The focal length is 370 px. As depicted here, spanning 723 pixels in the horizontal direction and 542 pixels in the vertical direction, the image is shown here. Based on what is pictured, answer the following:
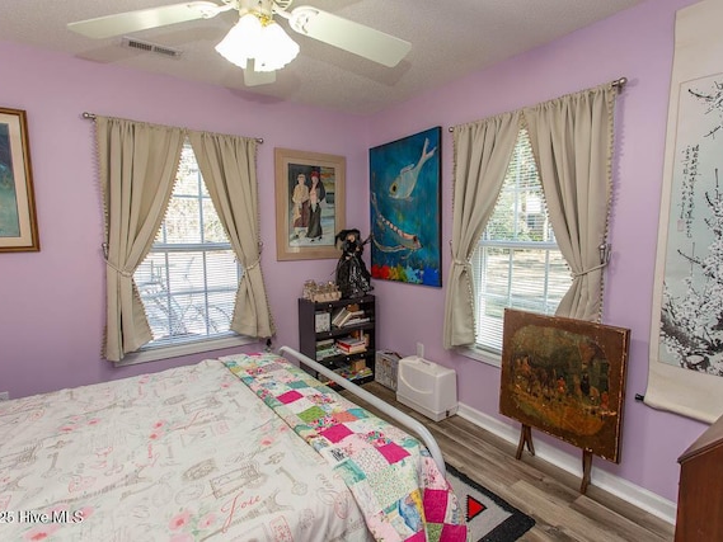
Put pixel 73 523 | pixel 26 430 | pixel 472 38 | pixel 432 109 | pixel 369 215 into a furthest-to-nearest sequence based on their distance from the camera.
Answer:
1. pixel 369 215
2. pixel 432 109
3. pixel 472 38
4. pixel 26 430
5. pixel 73 523

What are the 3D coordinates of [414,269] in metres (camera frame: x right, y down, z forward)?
(0.46, -0.01, 3.19)

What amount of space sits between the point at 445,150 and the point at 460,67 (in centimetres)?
56

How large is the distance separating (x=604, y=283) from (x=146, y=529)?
88.7 inches

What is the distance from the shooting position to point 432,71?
2.62 meters

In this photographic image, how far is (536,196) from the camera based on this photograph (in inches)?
92.3

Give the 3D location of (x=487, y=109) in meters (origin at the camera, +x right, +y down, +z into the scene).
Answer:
(0.88, -1.12, 2.56)

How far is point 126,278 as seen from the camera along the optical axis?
2.58 m

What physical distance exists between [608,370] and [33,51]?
3.71 metres

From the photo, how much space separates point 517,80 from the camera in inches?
93.3

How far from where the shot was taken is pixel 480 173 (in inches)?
99.9

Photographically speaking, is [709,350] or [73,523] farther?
[709,350]

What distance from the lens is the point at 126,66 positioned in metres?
2.55

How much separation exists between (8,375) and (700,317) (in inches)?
151

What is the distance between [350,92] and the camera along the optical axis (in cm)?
299

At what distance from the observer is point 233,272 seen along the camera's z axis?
3.11 m

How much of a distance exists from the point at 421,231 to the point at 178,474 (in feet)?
7.72

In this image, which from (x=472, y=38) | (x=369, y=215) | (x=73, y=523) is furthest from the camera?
(x=369, y=215)

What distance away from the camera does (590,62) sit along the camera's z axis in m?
2.01

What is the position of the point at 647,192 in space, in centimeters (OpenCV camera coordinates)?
(144, -39, 182)

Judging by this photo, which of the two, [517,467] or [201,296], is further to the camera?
[201,296]

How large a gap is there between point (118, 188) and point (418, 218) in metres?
2.18
